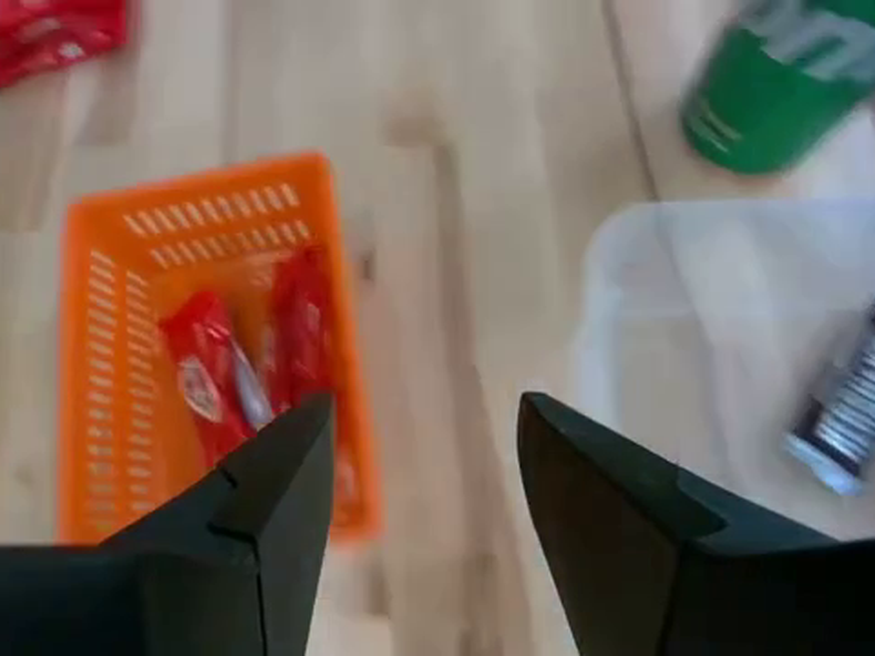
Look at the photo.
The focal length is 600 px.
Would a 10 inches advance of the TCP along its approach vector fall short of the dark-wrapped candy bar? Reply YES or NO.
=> NO
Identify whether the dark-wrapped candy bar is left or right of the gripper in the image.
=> Right.
